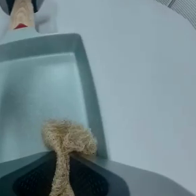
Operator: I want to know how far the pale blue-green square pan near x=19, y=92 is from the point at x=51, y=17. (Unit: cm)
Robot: ~16.6 centimetres
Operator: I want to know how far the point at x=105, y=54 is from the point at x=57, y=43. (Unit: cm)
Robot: ~7.8 centimetres
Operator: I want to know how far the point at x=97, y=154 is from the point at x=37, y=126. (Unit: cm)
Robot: ~7.8 centimetres
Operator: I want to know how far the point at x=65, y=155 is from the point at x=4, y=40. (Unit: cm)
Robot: ~16.3 centimetres
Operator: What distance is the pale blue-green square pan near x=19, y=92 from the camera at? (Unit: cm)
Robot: ~10.5 centimetres
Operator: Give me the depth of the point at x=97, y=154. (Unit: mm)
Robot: ~114 millimetres
